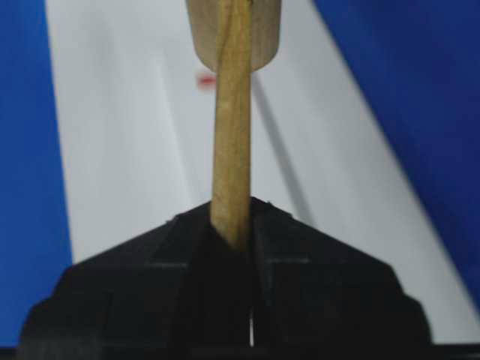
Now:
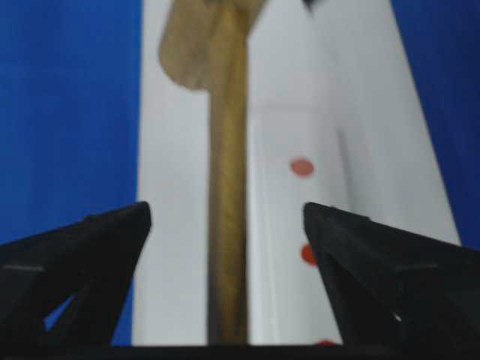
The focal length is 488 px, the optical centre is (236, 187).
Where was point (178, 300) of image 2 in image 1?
[114, 217]
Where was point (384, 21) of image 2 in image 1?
out of view
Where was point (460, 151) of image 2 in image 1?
[363, 31]
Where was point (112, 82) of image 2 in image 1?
[20, 43]
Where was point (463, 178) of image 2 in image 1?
[370, 53]
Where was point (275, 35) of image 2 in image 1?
out of view
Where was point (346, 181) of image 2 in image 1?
[257, 80]
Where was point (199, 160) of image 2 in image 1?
[114, 92]
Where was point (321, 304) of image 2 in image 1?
hidden
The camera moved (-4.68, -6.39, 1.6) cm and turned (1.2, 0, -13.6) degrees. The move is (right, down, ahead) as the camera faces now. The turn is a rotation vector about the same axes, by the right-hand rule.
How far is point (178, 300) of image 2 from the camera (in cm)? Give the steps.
In image 1: (114, 217)
Lens distortion: small
Without the rotation = (114, 217) rotated by (-1.2, 0, 13.6) degrees = (109, 198)
Shift in y = 198 - 300 = -102 px
Pixels from centre = 198 - 187 = 11 px
Depth = (focal length * move down - pixels from centre * move ahead) / shift = (488 * (-6.39) - 11 * 1.6) / (-102) = (-3118.32 - 17.6) / (-102) = -3135.92 / (-102) = 30.7 cm
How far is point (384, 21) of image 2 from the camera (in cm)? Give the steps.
In image 1: out of view, so can't triangulate
Depth: about 44.1 cm
